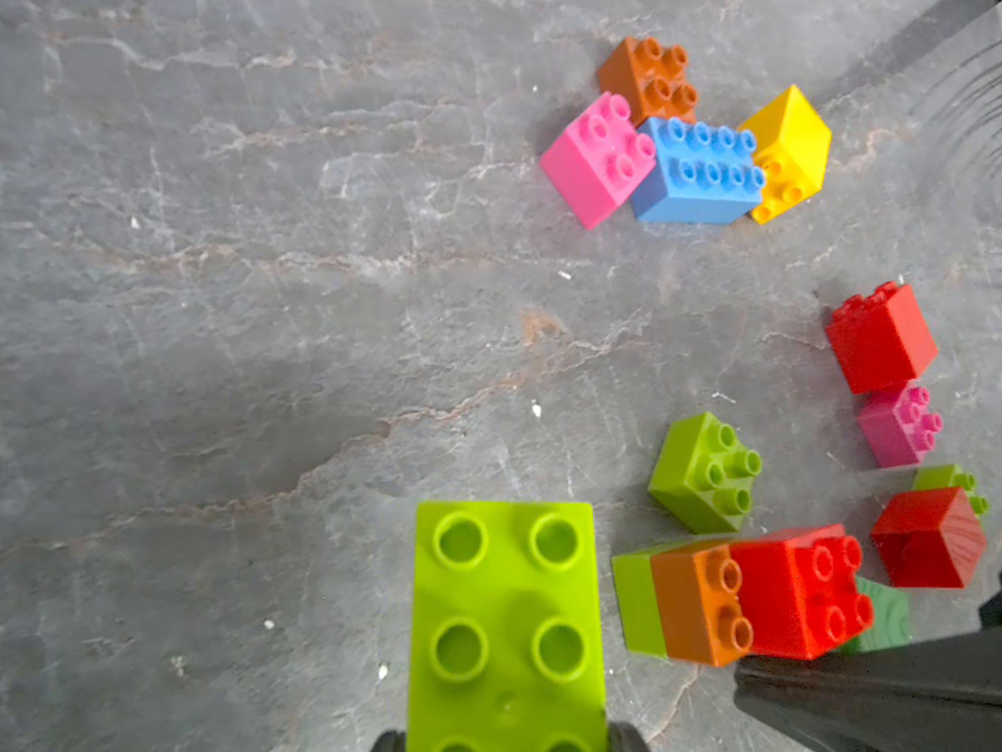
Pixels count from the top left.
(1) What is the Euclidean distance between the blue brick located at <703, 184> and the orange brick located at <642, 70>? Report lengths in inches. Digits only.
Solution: 1.9
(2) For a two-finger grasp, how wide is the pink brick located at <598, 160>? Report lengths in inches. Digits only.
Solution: 1.5
